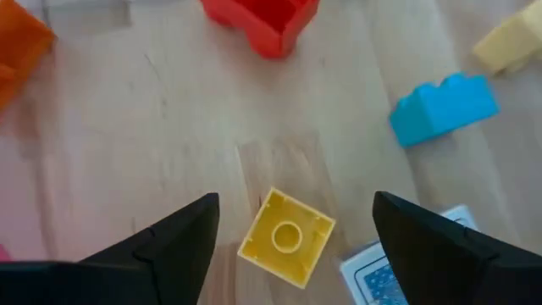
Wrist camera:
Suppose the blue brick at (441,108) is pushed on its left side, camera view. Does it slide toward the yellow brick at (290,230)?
no
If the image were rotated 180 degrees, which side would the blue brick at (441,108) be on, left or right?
left
